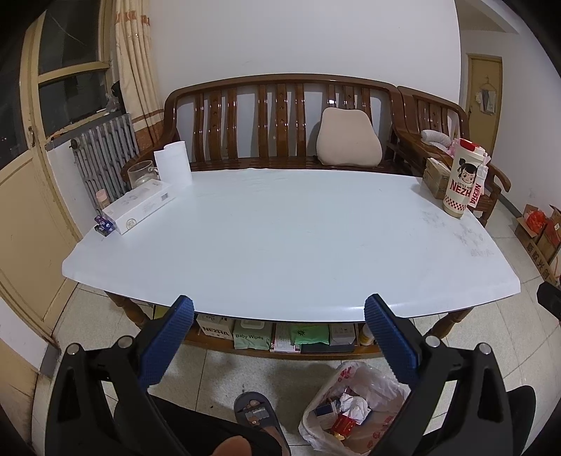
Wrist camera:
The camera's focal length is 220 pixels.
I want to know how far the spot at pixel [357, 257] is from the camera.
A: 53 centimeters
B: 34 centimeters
B
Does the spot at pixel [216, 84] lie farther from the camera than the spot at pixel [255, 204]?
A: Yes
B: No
A
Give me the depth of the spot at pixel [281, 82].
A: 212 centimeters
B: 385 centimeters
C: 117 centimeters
C
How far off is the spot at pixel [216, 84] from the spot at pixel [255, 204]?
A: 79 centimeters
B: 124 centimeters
B
